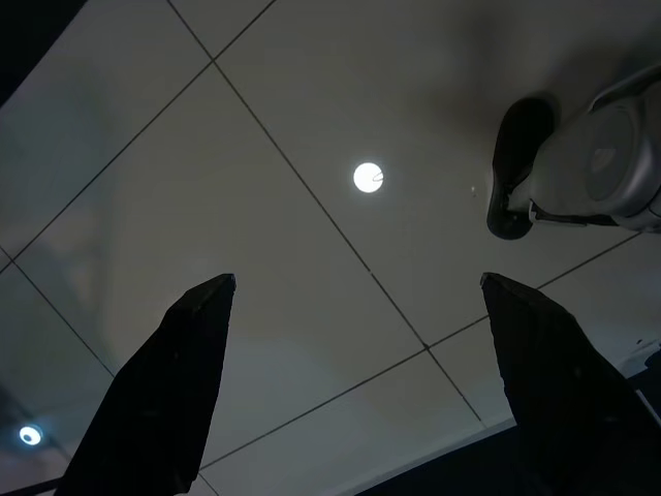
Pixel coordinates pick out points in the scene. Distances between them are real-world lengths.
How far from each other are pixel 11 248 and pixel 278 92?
61.7 centimetres

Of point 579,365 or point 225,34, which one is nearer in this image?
point 579,365

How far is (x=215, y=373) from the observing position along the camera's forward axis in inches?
3.67

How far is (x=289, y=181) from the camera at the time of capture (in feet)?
2.080

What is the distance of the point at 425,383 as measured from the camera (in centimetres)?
67.1

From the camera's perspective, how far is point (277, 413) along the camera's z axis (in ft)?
2.437

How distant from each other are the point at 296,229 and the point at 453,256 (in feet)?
0.784

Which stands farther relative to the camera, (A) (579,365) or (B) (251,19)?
(B) (251,19)

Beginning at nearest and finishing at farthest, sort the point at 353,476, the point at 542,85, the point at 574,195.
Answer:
the point at 574,195
the point at 542,85
the point at 353,476

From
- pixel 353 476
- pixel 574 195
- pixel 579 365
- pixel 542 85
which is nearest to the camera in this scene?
pixel 579 365

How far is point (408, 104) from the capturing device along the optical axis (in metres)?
0.574

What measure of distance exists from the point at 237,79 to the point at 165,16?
0.137 metres

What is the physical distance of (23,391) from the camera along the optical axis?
0.865 m

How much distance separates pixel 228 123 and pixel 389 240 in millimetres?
297

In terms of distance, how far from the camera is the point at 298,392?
2.374ft

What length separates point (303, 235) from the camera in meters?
0.653

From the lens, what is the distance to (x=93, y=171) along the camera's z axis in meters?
0.715

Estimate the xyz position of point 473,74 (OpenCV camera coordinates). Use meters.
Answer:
(0.182, -0.225, 0.547)

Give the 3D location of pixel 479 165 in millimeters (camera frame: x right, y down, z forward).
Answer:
(199, -111, 575)

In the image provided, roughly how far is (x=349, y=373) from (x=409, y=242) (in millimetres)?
243

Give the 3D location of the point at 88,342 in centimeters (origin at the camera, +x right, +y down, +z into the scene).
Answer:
(-48.1, 18.7, 81.7)

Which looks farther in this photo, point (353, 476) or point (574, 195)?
point (353, 476)

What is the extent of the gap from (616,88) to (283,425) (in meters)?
0.691
